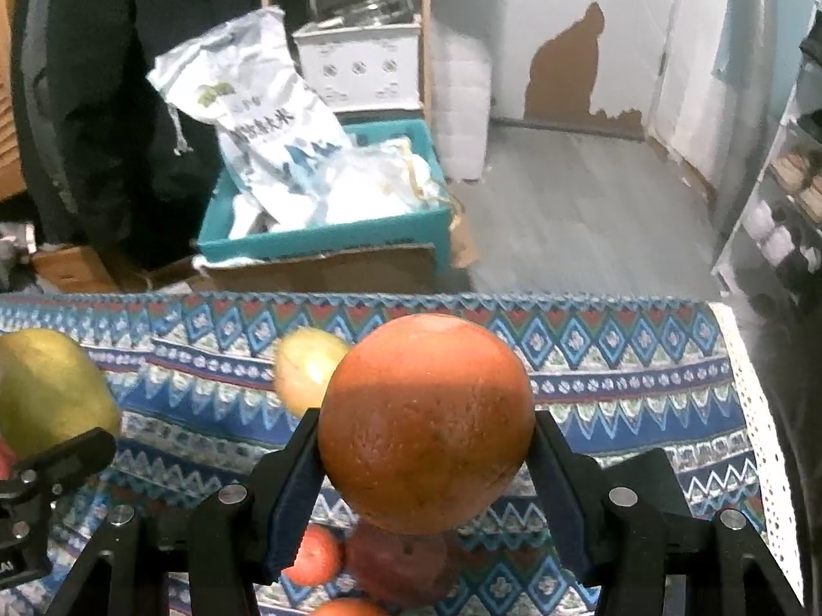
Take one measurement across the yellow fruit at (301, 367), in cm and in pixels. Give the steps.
Real size ≈ 6.3 cm
Endpoints: (283, 405), (321, 330)
Size in the image = √((321 − 283)² + (405 − 330)²) = 84 px
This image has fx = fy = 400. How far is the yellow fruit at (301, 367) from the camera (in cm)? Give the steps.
Depth = focal length × real size ÷ size in the image = 400 × 6.3 ÷ 84 = 30.0 cm
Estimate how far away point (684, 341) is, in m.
0.332
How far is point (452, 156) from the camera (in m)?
1.114
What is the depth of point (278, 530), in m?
0.068
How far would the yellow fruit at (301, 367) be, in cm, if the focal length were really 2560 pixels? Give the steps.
Depth = focal length × real size ÷ size in the image = 2560 × 6.3 ÷ 84 = 192.0 cm
